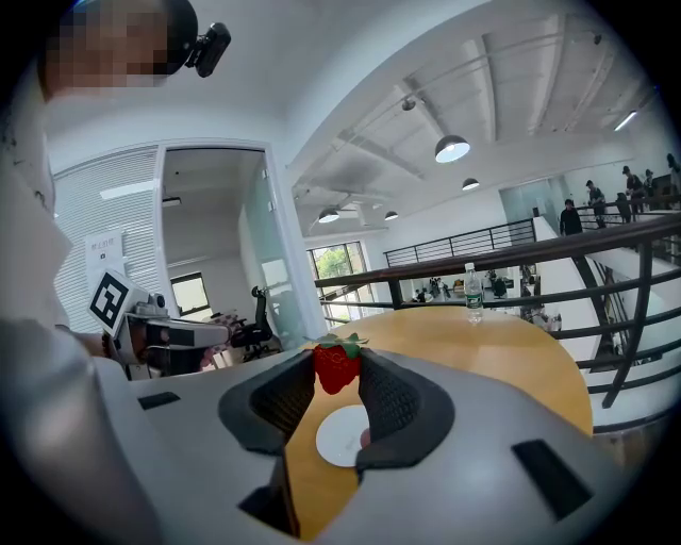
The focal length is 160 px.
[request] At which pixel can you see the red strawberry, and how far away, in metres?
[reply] (x=337, y=366), 0.10m
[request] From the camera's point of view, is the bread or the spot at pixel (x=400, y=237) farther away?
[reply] Not visible.
